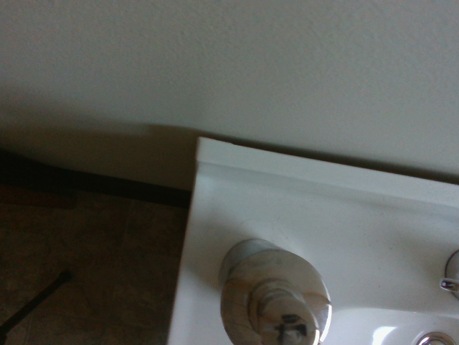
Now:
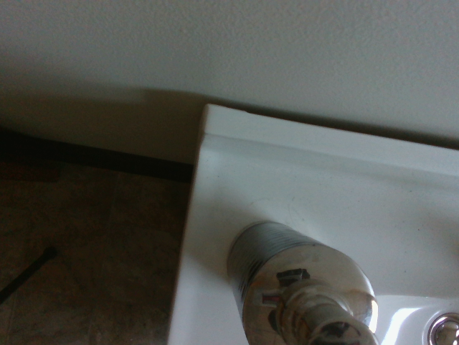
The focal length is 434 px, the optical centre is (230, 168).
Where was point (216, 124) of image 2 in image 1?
[208, 154]
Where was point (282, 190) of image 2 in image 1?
[269, 211]
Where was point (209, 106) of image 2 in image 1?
[200, 138]
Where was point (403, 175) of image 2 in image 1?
[372, 198]
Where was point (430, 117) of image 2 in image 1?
[384, 149]
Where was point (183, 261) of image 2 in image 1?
[182, 274]
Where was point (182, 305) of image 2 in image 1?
[179, 313]
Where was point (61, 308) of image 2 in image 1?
[73, 331]
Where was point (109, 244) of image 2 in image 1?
[121, 268]
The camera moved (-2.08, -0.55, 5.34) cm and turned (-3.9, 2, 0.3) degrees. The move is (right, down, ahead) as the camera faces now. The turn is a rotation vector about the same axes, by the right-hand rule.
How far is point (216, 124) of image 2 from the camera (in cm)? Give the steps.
Same point in image 1: (208, 154)
Lens distortion: small
With the camera's turn undone = (208, 154) rotated by (3.9, -2, -0.3) degrees = (192, 124)
Disparity in x = 192 - 216 = -24 px
Pixels from centre = 192 - 230 = -38 px
Depth = (focal length * move right - pixels from centre * move ahead) / disparity = (434 * (-2.08) - (-38) * 5.34) / (-24) = (-902.72 - (-202.92)) / (-24) = -699.8 / (-24) = 29.2 cm
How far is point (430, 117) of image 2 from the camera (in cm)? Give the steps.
Same point in image 1: (384, 149)
Lens distortion: small
With the camera's turn undone = (384, 149) rotated by (3.9, -2, -0.3) degrees = (368, 119)
Disparity in x = 368 - 430 = -62 px
Pixels from centre = 368 - 230 = 138 px
Depth = (focal length * move right - pixels from centre * move ahead) / disparity = (434 * (-2.08) - 138 * 5.34) / (-62) = (-902.72 - 736.92) / (-62) = -1639.64 / (-62) = 26.4 cm
